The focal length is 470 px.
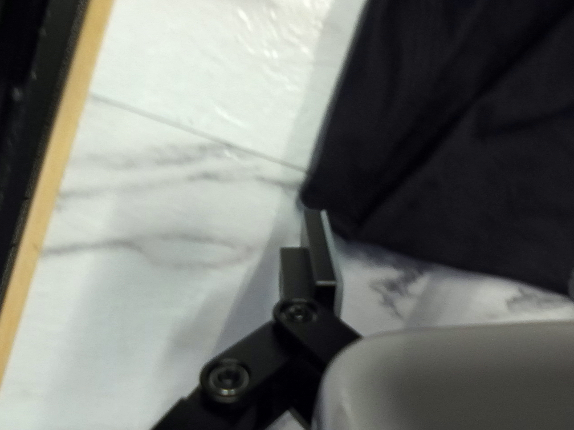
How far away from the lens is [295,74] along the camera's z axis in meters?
0.167

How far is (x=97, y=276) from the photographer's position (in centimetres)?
16.8

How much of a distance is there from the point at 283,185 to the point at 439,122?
6.8cm

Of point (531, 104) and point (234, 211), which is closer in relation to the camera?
point (234, 211)

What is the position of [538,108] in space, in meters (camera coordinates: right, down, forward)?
(0.108, -0.046, 0.211)

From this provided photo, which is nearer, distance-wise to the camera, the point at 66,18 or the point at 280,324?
the point at 280,324

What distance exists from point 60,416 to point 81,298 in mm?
57

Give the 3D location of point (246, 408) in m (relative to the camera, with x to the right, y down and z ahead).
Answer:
(-0.008, 0.039, 0.092)

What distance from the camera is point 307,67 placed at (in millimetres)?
168

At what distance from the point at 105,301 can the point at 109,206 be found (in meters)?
0.039

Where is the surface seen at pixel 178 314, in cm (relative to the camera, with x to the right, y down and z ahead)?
(-4.4, 4.0, 18.8)

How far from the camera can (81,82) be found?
0.143 metres

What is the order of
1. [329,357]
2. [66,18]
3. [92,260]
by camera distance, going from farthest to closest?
[92,260] > [66,18] > [329,357]

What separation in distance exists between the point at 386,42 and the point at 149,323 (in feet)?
0.446

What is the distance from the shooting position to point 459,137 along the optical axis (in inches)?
7.77

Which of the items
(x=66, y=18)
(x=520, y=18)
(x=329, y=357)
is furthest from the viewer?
(x=520, y=18)

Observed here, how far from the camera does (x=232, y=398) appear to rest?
91 mm

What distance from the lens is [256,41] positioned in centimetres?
15.7

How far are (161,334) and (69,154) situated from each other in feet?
0.268

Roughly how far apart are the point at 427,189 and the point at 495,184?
0.038 meters

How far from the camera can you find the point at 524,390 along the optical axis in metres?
0.071

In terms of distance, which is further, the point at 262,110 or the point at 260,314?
the point at 260,314

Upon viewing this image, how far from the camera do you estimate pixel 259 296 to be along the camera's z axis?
20.0cm
